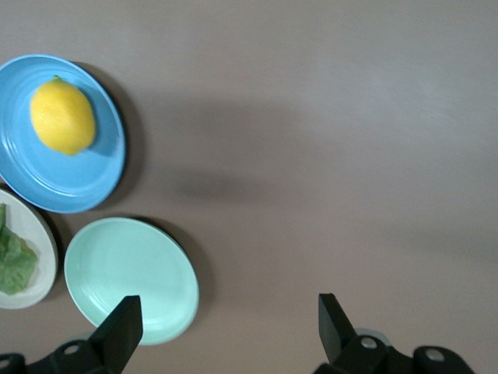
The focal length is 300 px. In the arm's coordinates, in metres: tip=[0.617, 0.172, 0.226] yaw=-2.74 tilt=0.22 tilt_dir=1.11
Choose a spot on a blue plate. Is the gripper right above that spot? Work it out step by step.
Blue plate: at (78, 183)
Where the gripper would land: (270, 191)
Error right in the picture ~ -0.254 m
Error up in the picture ~ 0.007 m
Picture right, in the arm's axes = (cos(yaw), sin(yaw)) = (cos(-2.74), sin(-2.74)) = (-0.920, -0.391)
Picture up, in the arm's axes = (-sin(yaw), cos(yaw)) = (0.391, -0.920)
Move = error right * picture right + error up * picture up = -0.254 * (-0.920, -0.391) + 0.007 * (0.391, -0.920) = (0.236, 0.093) m
Target = tip + move = (0.617, 0.172) + (0.236, 0.093) = (0.853, 0.265) m
Length of the move = sqrt(0.236**2 + 0.093**2) = 0.254 m
Lined up (within 0.02 m)? 0.254 >= 0.02, so no
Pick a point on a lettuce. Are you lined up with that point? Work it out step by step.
Lettuce: at (12, 261)
Where the gripper would land: (270, 191)
Error right in the picture ~ -0.377 m
Error up in the picture ~ -0.112 m
Picture right, in the arm's axes = (cos(yaw), sin(yaw)) = (cos(-2.74), sin(-2.74)) = (-0.920, -0.391)
Picture up, in the arm's axes = (-sin(yaw), cos(yaw)) = (0.391, -0.920)
Move = error right * picture right + error up * picture up = -0.377 * (-0.920, -0.391) + (-0.112) * (0.391, -0.920) = (0.303, 0.250) m
Target = tip + move = (0.617, 0.172) + (0.303, 0.250) = (0.920, 0.422) m
Length of the move = sqrt(0.303**2 + 0.250**2) = 0.393 m
Lined up (within 0.02 m)? 0.393 >= 0.02, so no
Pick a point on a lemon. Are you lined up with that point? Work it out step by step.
Lemon: at (62, 117)
Where the gripper would land: (270, 191)
Error right in the picture ~ -0.228 m
Error up in the picture ~ 0.093 m
Picture right, in the arm's axes = (cos(yaw), sin(yaw)) = (cos(-2.74), sin(-2.74)) = (-0.920, -0.391)
Picture up, in the arm's axes = (-sin(yaw), cos(yaw)) = (0.391, -0.920)
Move = error right * picture right + error up * picture up = -0.228 * (-0.920, -0.391) + 0.093 * (0.391, -0.920) = (0.246, 0.004) m
Target = tip + move = (0.617, 0.172) + (0.246, 0.004) = (0.863, 0.176) m
Length of the move = sqrt(0.246**2 + 0.004**2) = 0.246 m
Lined up (within 0.02 m)? 0.246 >= 0.02, so no
